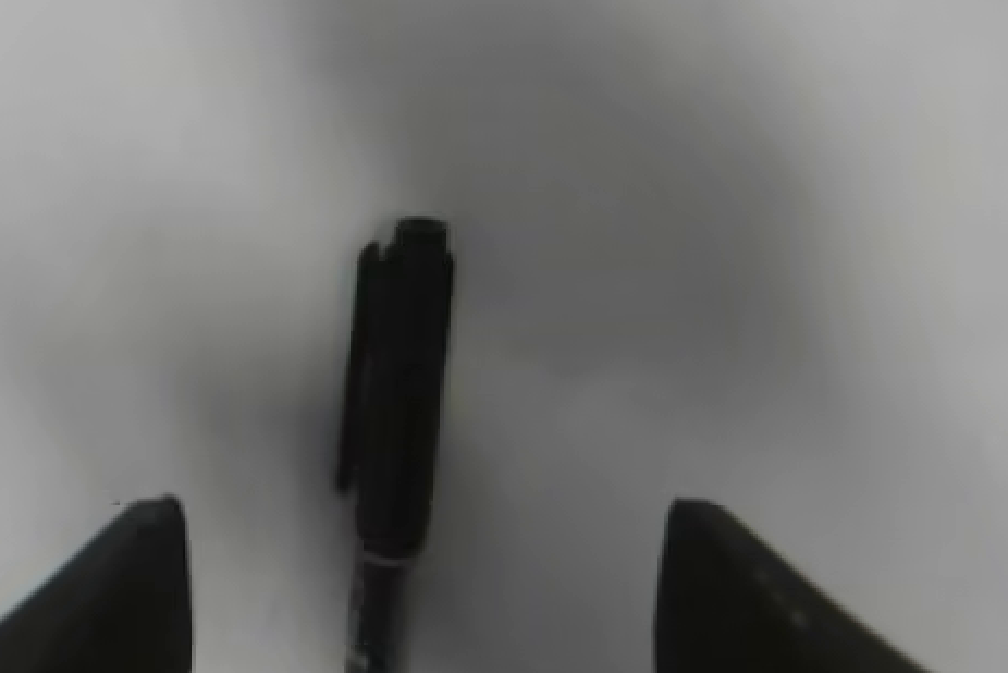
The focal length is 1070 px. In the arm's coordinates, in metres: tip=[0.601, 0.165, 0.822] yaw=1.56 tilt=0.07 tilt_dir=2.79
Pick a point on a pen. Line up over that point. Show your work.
Pen: pixel (390, 412)
Going straight down, the gripper lands at: (410, 440)
Error right in the picture ≈ -0.002 m
Error up in the picture ≈ 0.005 m
Picture right, in the arm's axes = (cos(yaw), sin(yaw)) = (cos(1.56), sin(1.56)) = (0.011, 1.000)
Picture up, in the arm's axes = (-sin(yaw), cos(yaw)) = (-1.000, 0.011)
Move = error right · picture right + error up · picture up = -0.002 · (0.011, 1.000) + 0.005 · (-1.000, 0.011) = (-0.005, -0.002) m
Goal = tip + move = (0.601, 0.165) + (-0.005, -0.002) = (0.596, 0.163) m
Length of the move = √((-0.005)² + (-0.002)²) = 0.005 m
Lined up to begin with (within 0.02 m)? 0.005 < 0.02, so yes
